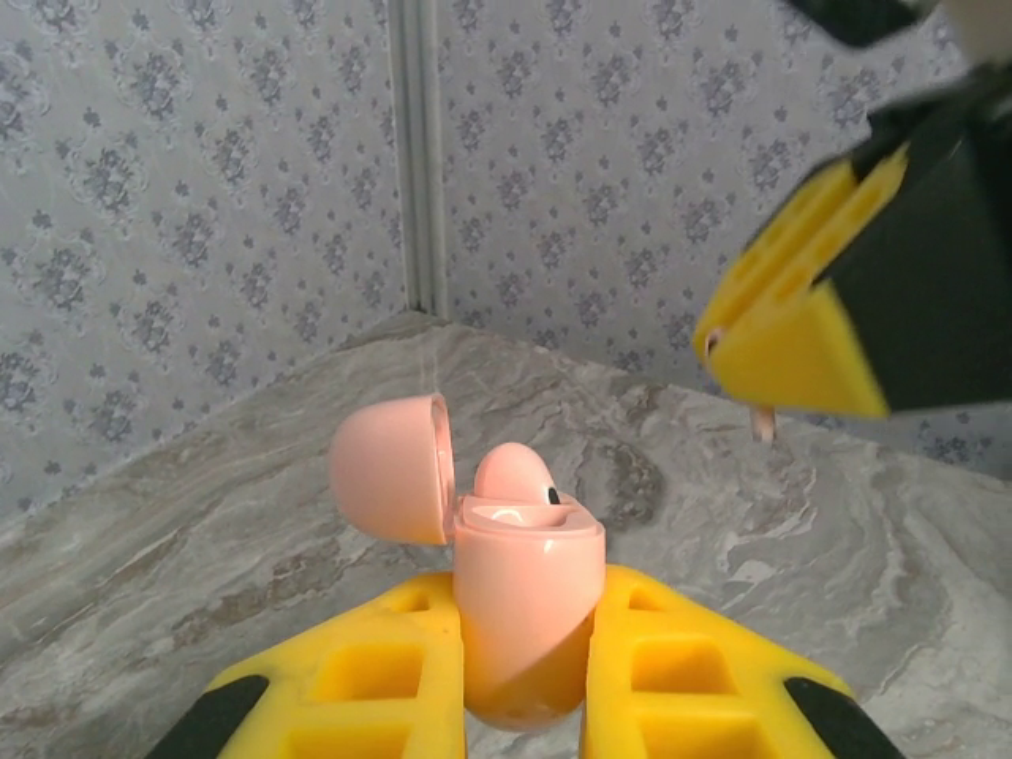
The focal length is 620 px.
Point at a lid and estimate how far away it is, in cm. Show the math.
Location: (391, 449)
Edges: (392, 400), (392, 541)
Size in pixels = 541 − 400 = 141 px
Actual size ≈ 1.9 cm
Distance from the camera = focal length × actual size ÷ size in pixels = 620 × 1.9 ÷ 141 = 8.4 cm
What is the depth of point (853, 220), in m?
0.142
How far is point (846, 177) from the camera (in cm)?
16.3
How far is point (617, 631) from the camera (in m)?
0.071
